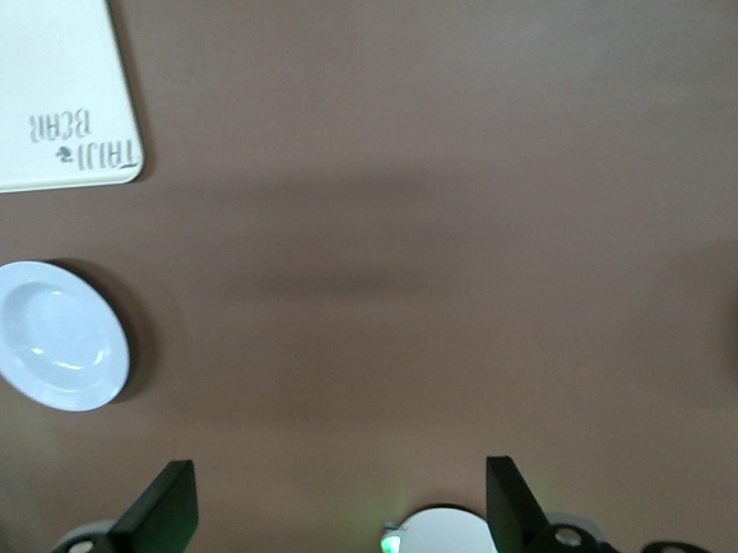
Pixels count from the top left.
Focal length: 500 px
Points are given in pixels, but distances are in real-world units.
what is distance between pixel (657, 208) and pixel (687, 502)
Approximately 15.0 inches
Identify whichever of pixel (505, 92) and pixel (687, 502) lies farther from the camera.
Pixel (687, 502)
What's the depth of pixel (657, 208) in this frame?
Approximately 19.5 inches
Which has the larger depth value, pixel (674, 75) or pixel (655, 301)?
Pixel (655, 301)
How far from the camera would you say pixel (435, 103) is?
Approximately 19.7 inches
